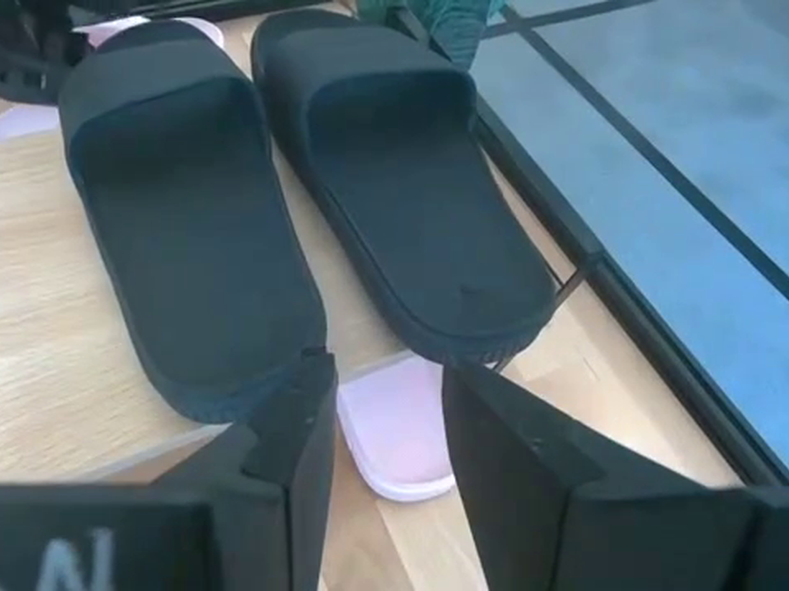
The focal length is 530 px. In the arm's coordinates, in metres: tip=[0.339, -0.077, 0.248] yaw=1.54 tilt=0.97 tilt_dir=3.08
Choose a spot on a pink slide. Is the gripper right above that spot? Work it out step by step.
Pink slide: at (395, 427)
Spot straight below the gripper: (341, 564)
Error right in the image ≈ 0.033 m
Error up in the image ≈ 0.076 m
Image right, in the arm's axes = (cos(yaw), sin(yaw)) = (cos(1.54), sin(1.54)) = (0.031, 1.000)
Image up, in the arm's axes = (-sin(yaw), cos(yaw)) = (-1.000, 0.031)
Move = error right * image right + error up * image up = 0.033 * (0.031, 1.000) + 0.076 * (-1.000, 0.031) = (-0.075, 0.035) m
Goal = tip + move = (0.339, -0.077) + (-0.075, 0.035) = (0.264, -0.042) m
Distance to move = sqrt((-0.075)^2 + 0.035^2) = 0.083 m
Lined up (within 0.02 m)? 0.083 >= 0.02, so no
